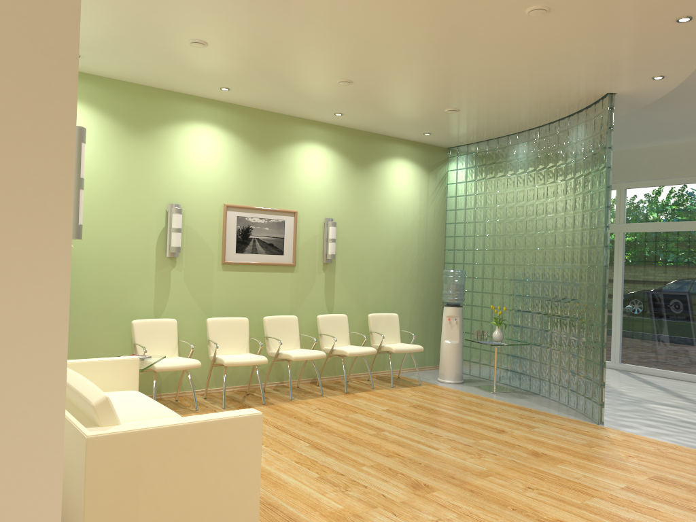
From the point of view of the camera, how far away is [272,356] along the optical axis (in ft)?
22.9

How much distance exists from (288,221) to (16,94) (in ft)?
17.9

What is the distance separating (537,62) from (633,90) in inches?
54.5

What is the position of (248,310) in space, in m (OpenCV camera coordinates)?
(-1.18, 0.59, 7.17)

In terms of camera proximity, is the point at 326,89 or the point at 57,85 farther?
the point at 326,89

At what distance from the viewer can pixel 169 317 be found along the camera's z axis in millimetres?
6592

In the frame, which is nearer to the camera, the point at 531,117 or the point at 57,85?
the point at 57,85

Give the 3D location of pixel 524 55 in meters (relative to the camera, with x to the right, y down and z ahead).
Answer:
(1.50, -1.74, 5.11)

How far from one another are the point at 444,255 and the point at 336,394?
310 cm

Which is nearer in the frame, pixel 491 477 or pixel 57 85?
pixel 57 85

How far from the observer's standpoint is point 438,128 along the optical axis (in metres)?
7.87

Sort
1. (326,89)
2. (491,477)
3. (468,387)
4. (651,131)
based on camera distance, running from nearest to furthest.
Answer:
(491,477)
(326,89)
(468,387)
(651,131)

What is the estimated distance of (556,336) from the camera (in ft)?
23.4

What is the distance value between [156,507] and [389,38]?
12.4 feet

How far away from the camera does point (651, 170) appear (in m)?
9.22

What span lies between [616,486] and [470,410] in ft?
7.39

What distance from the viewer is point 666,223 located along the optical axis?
912cm

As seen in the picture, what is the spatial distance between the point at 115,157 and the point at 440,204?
4772 millimetres

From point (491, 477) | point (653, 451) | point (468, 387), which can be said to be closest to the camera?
point (491, 477)

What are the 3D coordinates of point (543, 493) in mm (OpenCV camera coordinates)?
(1341, 1598, 4137)

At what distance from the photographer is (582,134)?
6.73 meters

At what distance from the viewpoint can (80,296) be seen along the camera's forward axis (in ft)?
19.8

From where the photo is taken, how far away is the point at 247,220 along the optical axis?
281 inches
